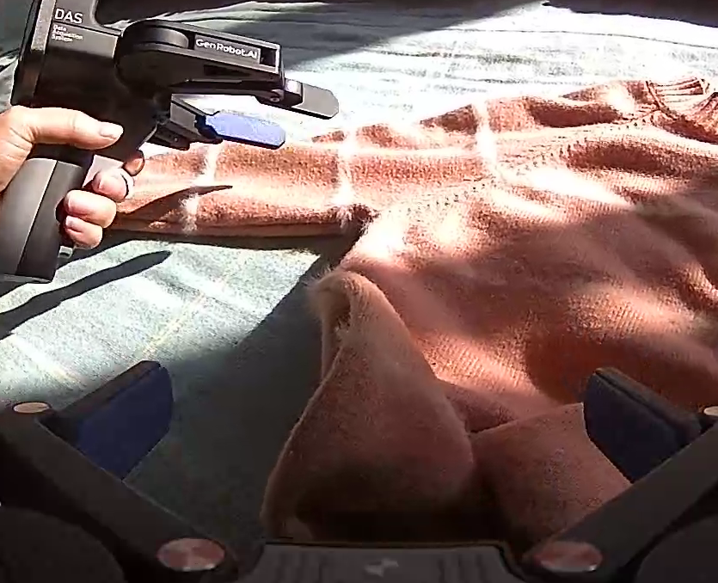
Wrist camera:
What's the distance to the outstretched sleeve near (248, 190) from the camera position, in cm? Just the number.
44.1

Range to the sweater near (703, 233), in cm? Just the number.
31.5

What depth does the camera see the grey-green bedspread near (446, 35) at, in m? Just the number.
0.601

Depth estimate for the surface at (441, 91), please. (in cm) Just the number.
51.9

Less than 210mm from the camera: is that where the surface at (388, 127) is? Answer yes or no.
No

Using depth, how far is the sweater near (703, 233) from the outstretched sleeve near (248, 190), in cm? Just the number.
29.8

